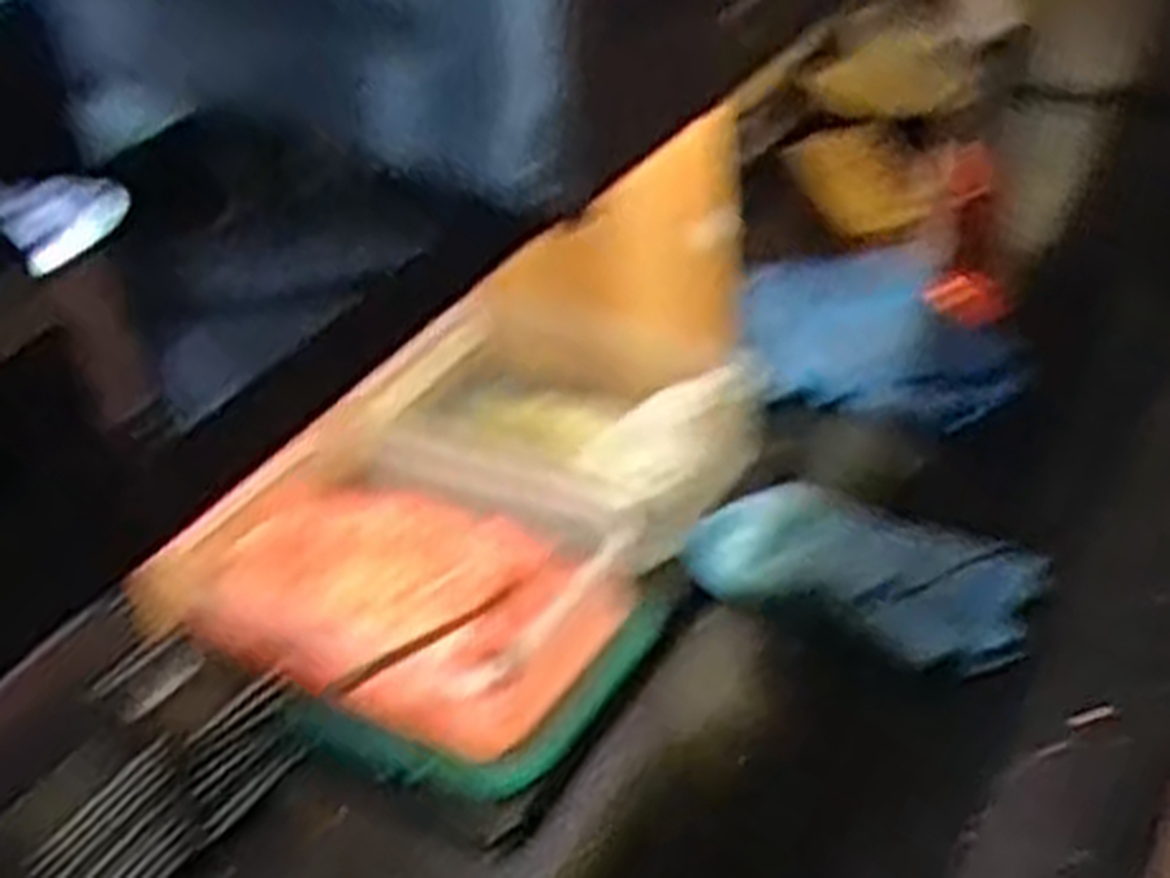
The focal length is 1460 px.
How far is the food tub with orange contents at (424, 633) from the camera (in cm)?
88.1
